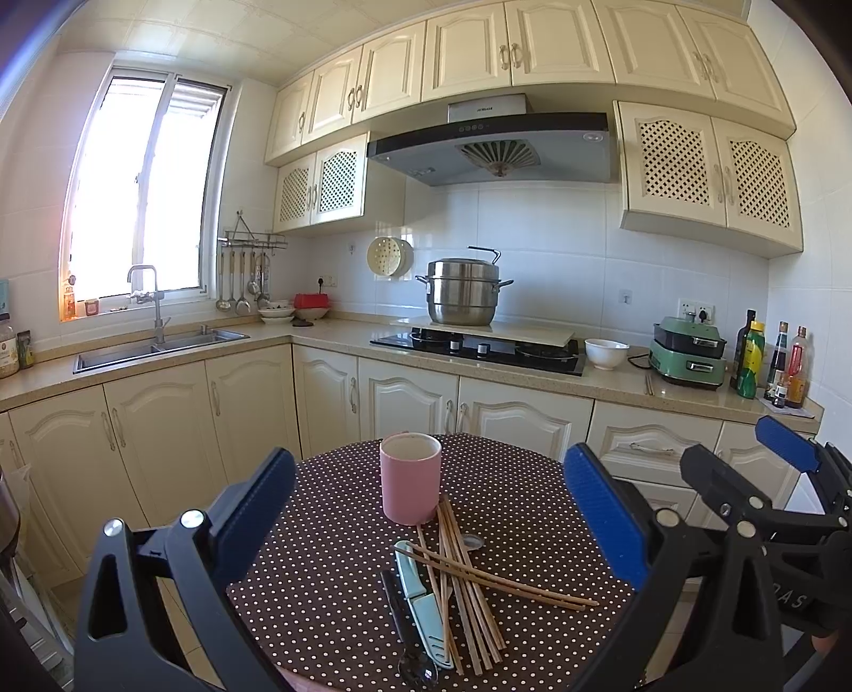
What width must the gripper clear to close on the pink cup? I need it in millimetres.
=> 76 mm
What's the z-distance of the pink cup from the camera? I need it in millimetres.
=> 393 mm
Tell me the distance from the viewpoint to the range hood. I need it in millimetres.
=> 890 mm
